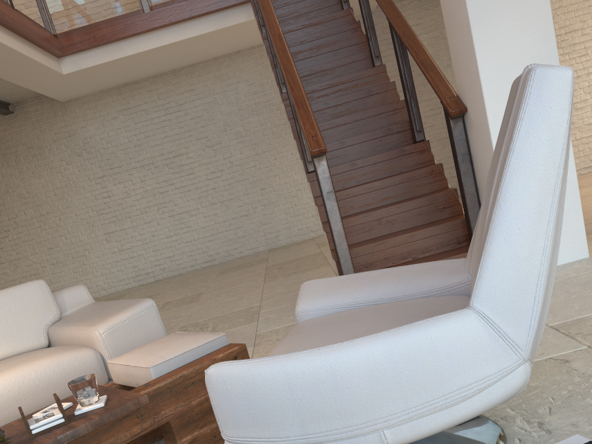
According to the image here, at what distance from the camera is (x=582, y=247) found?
143 inches

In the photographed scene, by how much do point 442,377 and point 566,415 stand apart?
0.72m

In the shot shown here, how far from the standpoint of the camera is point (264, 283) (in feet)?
20.2

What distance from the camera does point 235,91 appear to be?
367 inches

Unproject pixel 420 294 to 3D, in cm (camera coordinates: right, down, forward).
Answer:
(41, 24, 200)

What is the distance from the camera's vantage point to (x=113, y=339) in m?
2.90

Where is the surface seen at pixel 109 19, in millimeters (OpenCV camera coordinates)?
(-2235, -2368, 7776)

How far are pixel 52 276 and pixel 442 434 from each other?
876 centimetres

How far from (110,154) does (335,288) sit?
781 cm

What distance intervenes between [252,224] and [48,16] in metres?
3.74

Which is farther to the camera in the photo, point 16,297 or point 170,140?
point 170,140

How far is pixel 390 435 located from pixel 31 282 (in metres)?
2.77

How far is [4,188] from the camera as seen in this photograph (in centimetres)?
931

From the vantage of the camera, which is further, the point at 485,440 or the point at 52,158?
the point at 52,158

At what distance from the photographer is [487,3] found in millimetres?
3552

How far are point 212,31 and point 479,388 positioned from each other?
7238mm

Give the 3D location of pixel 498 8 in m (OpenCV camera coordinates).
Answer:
(1.11, -1.14, 3.55)

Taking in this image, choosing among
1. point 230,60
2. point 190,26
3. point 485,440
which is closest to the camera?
point 485,440

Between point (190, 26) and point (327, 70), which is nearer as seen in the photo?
point (327, 70)

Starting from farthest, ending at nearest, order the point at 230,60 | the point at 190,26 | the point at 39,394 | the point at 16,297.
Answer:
1. the point at 230,60
2. the point at 190,26
3. the point at 16,297
4. the point at 39,394

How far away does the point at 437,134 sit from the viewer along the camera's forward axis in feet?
14.7

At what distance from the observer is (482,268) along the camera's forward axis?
1.37 m

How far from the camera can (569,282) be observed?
3224mm
